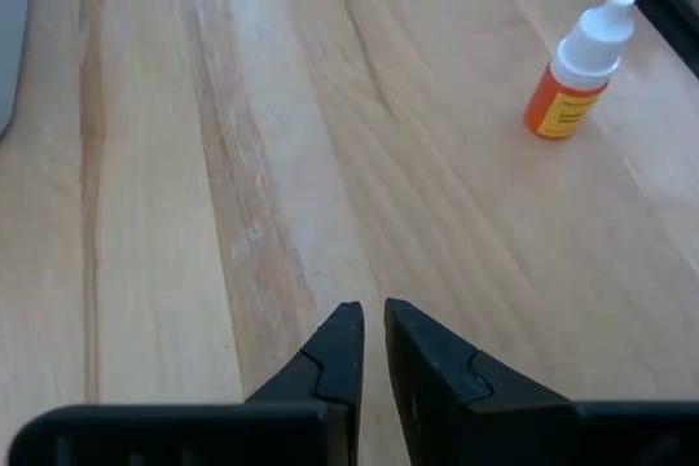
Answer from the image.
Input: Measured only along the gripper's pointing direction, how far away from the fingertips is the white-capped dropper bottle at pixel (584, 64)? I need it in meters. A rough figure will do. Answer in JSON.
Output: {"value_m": 0.03}
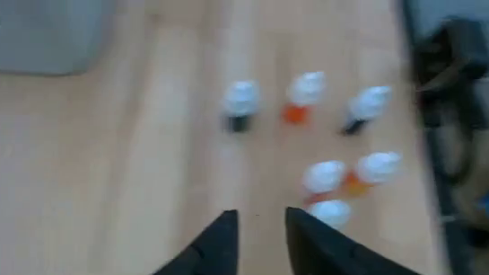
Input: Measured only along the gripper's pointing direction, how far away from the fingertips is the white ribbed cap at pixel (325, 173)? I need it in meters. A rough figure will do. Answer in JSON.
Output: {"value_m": 0.06}
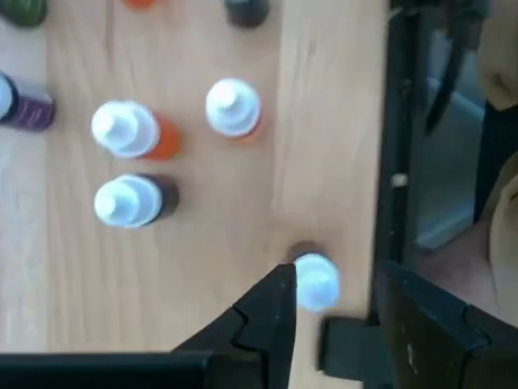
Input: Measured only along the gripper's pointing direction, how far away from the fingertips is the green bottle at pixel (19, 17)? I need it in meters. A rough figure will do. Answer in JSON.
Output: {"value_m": 0.05}
